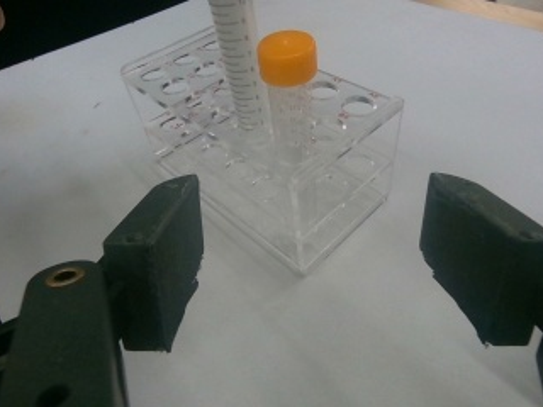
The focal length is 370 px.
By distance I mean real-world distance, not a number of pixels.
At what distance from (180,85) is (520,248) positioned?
197mm

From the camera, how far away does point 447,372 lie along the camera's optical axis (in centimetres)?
16.3

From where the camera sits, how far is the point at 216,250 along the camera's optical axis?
0.223 m

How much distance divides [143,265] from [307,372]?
127 millimetres

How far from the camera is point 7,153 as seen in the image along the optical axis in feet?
1.029

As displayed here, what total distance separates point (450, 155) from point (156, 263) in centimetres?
24.0

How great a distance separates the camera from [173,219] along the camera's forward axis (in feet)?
0.269

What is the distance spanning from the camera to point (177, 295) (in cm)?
8.2

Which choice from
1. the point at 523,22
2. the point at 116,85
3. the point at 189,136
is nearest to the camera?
the point at 189,136

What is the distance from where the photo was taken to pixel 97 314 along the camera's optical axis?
60mm

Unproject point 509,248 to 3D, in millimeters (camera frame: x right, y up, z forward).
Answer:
(47, -9, 70)

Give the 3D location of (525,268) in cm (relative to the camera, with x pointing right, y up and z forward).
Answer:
(5.0, -1.3, 7.0)

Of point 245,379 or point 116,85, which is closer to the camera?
point 245,379

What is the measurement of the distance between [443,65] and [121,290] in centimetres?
35.4

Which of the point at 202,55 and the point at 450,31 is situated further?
the point at 450,31

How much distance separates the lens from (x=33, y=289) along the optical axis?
2.60 inches

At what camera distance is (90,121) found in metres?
0.333

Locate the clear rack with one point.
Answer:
(301, 199)
